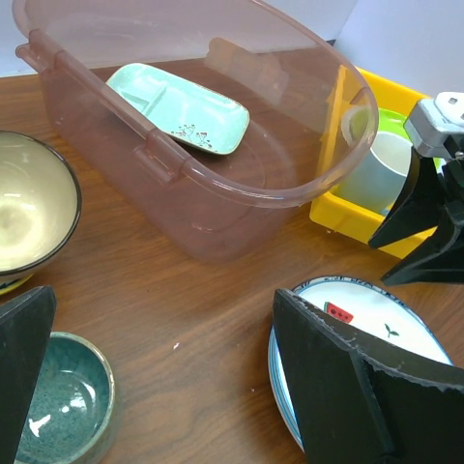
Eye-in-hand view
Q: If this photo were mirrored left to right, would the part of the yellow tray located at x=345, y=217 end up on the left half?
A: Yes
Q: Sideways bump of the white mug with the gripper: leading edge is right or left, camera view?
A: Right
